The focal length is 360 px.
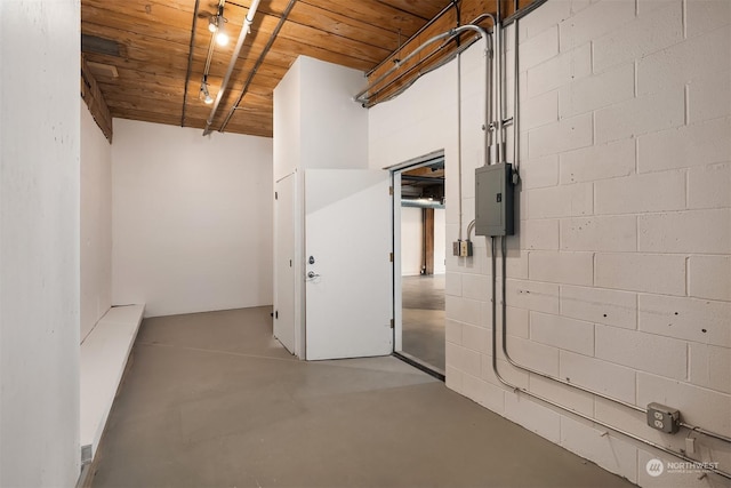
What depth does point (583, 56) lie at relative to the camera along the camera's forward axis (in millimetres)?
1999

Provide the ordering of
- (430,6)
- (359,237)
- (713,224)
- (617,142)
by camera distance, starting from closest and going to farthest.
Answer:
(713,224) → (617,142) → (430,6) → (359,237)

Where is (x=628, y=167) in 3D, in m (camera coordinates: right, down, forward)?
(1.30, -0.38, 1.80)

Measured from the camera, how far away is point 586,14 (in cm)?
197

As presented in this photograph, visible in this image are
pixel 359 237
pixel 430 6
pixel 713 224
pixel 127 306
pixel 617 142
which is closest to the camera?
pixel 713 224

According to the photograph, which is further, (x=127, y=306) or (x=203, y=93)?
(x=127, y=306)

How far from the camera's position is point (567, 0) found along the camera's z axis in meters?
2.06

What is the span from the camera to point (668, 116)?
1.66 metres

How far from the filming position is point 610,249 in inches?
74.1

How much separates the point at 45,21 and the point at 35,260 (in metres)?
0.80

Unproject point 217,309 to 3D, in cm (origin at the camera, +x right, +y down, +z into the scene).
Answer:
(-243, 107, 598)

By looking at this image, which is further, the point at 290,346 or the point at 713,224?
the point at 290,346

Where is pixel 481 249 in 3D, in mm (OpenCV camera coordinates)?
(831, 41, 2613)

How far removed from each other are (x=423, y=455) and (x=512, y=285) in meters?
1.17

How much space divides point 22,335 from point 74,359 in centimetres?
79

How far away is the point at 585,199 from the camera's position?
1986mm

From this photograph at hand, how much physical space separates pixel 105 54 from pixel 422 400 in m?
4.33

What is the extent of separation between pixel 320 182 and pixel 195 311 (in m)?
3.61

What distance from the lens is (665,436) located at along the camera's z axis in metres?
1.69

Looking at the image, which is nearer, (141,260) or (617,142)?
(617,142)

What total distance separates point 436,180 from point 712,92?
6.68 m

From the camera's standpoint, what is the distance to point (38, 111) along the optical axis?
1169 millimetres

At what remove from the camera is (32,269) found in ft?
3.59
